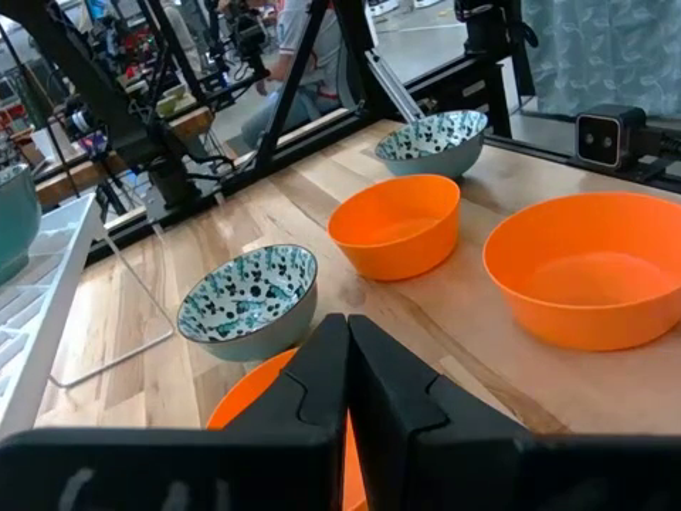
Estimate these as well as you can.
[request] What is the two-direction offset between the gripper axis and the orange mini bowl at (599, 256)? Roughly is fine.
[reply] Right: 20 cm, down: 5 cm.
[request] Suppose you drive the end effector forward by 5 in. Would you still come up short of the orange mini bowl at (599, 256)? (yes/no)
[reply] Yes.
